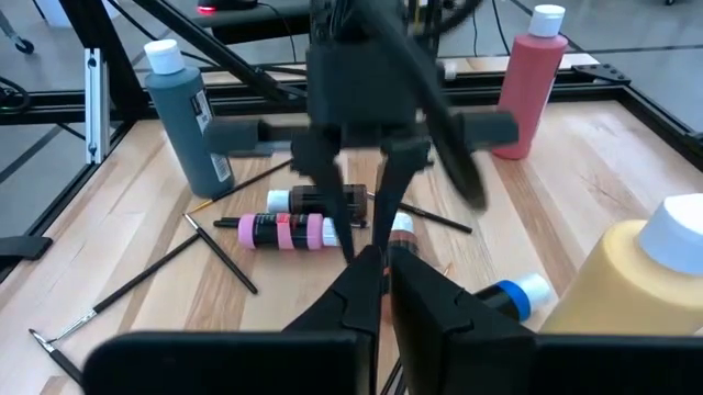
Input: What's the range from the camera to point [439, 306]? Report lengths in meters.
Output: The camera is 0.068 meters from point [439, 306].
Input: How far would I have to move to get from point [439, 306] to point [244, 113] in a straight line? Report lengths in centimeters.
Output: 52.3 centimeters
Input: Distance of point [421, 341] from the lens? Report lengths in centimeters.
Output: I'd estimate 7.3 centimeters.
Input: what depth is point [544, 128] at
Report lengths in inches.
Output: Its depth is about 18.9 inches.
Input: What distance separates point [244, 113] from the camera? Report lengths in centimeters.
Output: The depth is 53.7 centimeters.
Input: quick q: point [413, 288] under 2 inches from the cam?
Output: no
